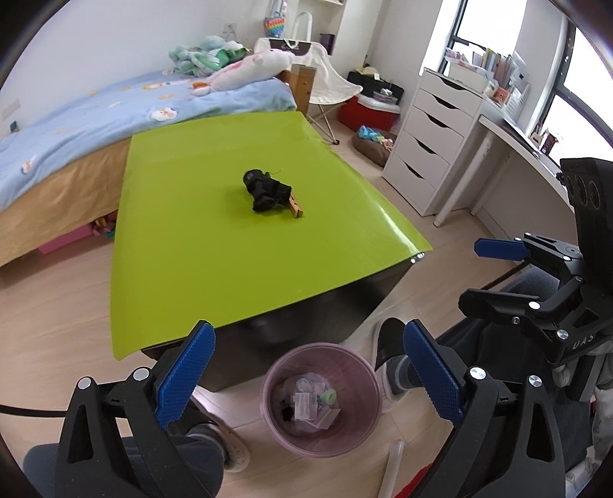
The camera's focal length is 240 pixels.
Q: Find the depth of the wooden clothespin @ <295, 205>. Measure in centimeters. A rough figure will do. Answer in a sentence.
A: The wooden clothespin @ <295, 205> lies at roughly 33cm from the camera.
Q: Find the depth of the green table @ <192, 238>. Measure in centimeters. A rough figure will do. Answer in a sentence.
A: The green table @ <192, 238> lies at roughly 27cm from the camera.
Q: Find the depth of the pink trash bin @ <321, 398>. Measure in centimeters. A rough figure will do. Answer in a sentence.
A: The pink trash bin @ <321, 398> lies at roughly 49cm from the camera.
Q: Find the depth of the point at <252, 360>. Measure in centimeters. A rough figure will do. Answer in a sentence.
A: The point at <252, 360> lies at roughly 37cm from the camera.
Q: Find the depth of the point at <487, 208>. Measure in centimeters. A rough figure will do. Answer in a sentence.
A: The point at <487, 208> lies at roughly 118cm from the camera.
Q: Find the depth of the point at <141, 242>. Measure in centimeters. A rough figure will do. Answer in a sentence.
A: The point at <141, 242> lies at roughly 25cm from the camera.
